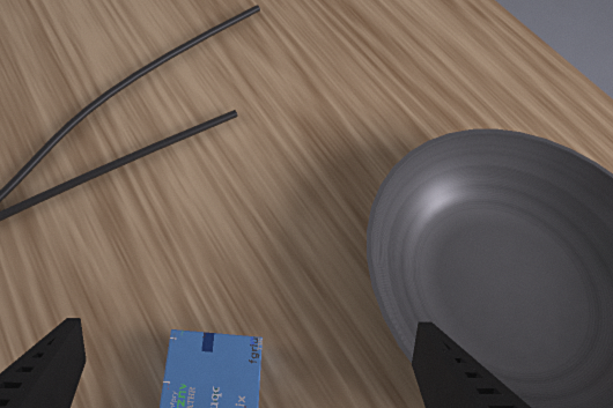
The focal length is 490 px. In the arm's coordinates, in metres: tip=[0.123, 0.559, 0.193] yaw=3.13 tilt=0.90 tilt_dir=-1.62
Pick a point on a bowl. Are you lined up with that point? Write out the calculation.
Bowl: pixel (507, 266)
Spot straight below the gripper: (235, 393)
Error right in the image ≈ 0.170 m
Error up in the image ≈ 0.077 m
Image right, in the arm's axes = (cos(yaw), sin(yaw)) = (cos(3.13), sin(3.13)) = (-1.000, 0.012)
Image up, in the arm's axes = (-sin(yaw), cos(yaw)) = (-0.012, -1.000)
Move = error right * image right + error up * image up = 0.170 * (-1.000, 0.012) + 0.077 * (-0.012, -1.000) = (-0.171, -0.075) m
Goal = tip + move = (0.123, 0.559) + (-0.171, -0.075) = (-0.048, 0.484) m
Distance to move = sqrt((-0.171)^2 + (-0.075)^2) = 0.187 m
Lined up (within 0.02 m)? 0.187 >= 0.02, so no
